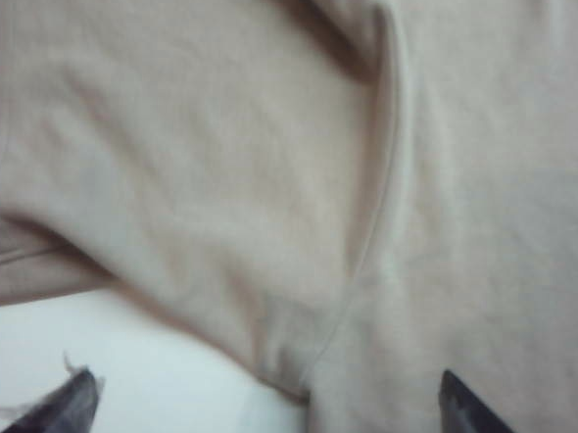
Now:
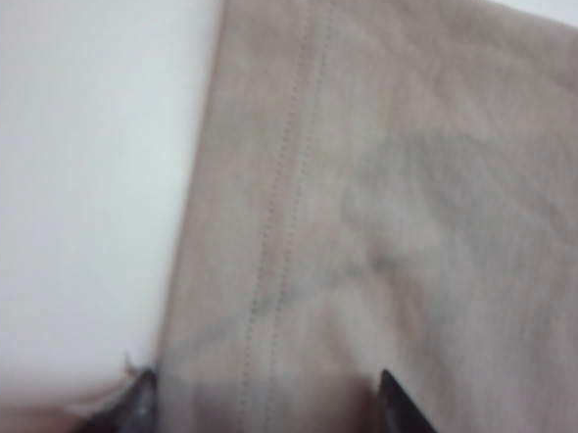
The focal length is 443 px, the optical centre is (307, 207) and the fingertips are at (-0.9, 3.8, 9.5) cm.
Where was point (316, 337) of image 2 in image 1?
[37, 129]
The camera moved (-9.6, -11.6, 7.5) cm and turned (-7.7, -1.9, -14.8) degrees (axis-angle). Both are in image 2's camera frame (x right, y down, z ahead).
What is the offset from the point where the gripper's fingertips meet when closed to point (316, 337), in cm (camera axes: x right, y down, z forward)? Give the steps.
In image 1: (37, 129)
Lens distortion: small
With the camera's turn undone = (37, 129) rotated by (7.7, 1.9, 14.8) degrees = (82, 1)
Shift in y = 1 - 337 = -336 px
Pixels from centre = 1 - 207 = -206 px
Depth = (focal length * move down - pixels from centre * move ahead) / shift = (443 * (-11.6) - (-206) * 7.5) / (-336) = (-5138.8 - (-1545)) / (-336) = -3593.8 / (-336) = 10.7 cm
Right of the camera = (x - centre x) * depth / focal length = (316 - 307) * 10.7 / 443 = 0.2 cm
Down from the camera = (y - centre y) * depth / focal length = (337 - 207) * 10.7 / 443 = 3.1 cm
Offset = (right, down, depth) - fingertips = (0.2, 3.1, 10.7) - (-0.9, 3.8, 9.5) = (1.1, -0.7, 1.2) cm
Between the fingers? maybe
